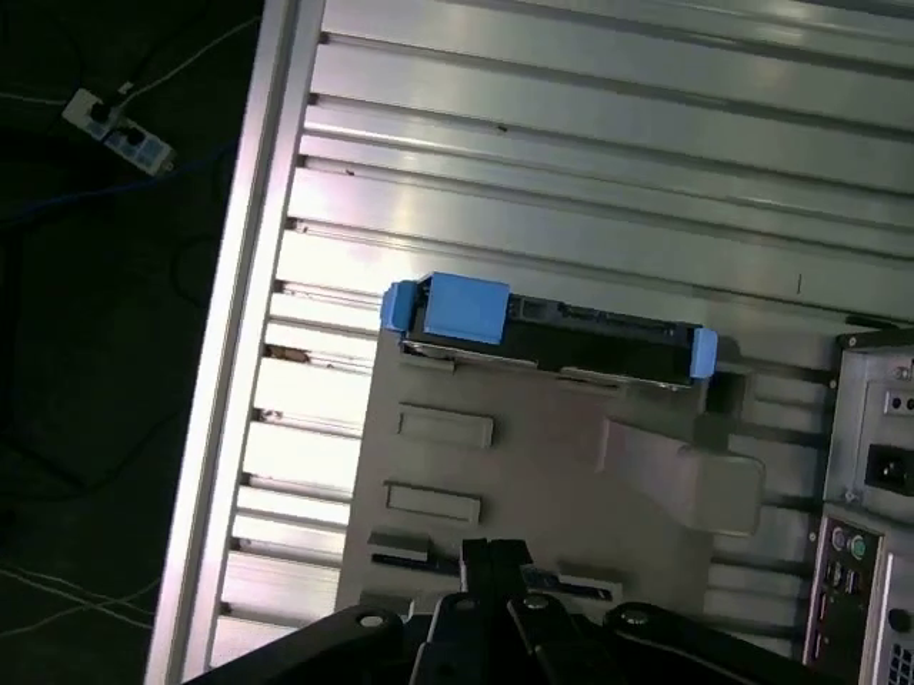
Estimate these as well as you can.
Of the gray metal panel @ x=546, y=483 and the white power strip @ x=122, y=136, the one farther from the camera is the white power strip.
